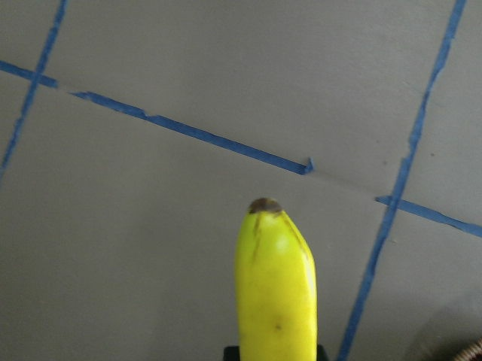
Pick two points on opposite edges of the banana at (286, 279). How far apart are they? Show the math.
Physical size ~ 2.7 cm
Endpoints: (235, 279), (315, 279)
Apparent size = 315 - 235 = 80 px
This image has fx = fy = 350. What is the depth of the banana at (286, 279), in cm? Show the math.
Distance = focal length * physical size / apparent size = 350 * 2.7 / 80 = 11.8 cm
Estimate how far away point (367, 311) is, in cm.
34.3
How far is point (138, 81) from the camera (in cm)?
36.9
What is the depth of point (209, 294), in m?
0.35
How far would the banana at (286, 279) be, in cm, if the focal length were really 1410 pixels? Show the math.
Distance = focal length * physical size / apparent size = 1410 * 2.7 / 80 = 47.6 cm
